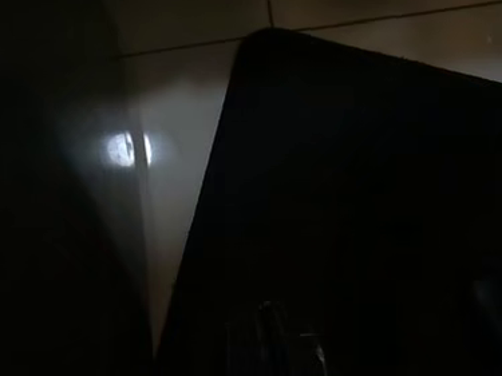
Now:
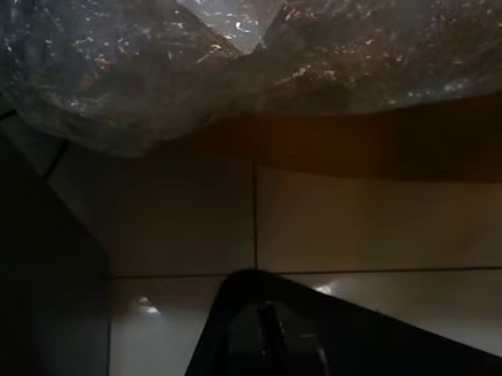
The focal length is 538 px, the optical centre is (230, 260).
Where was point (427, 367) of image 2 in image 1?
[461, 105]
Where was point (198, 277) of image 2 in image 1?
[211, 44]
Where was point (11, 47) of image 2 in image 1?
out of view
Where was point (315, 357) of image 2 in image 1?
on the gripper
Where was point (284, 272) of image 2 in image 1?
[303, 27]
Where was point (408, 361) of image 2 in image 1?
[442, 102]
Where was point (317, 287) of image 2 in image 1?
[341, 38]
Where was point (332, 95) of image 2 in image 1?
out of view
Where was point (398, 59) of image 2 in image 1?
out of view
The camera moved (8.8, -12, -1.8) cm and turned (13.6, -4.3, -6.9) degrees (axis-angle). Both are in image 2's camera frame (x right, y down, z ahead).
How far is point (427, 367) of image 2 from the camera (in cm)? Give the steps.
Same point in image 1: (461, 105)
Lens distortion: small
Without the rotation = (461, 105) rotated by (-13.6, 4.3, 6.9) degrees = (511, 264)
Parallax in y = 264 - 367 = -103 px
Pixels from centre = 264 - 260 = 4 px
Depth = (focal length * move down - pixels from centre * move ahead) / parallax = (538 * (-12) - 4 * (-1.8)) / (-103) = (-6456 - (-7.2)) / (-103) = -6448.8 / (-103) = 62.6 cm
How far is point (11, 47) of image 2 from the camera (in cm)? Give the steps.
Same point in image 1: out of view, so can't triangulate
Estimated depth ~ 40.5 cm
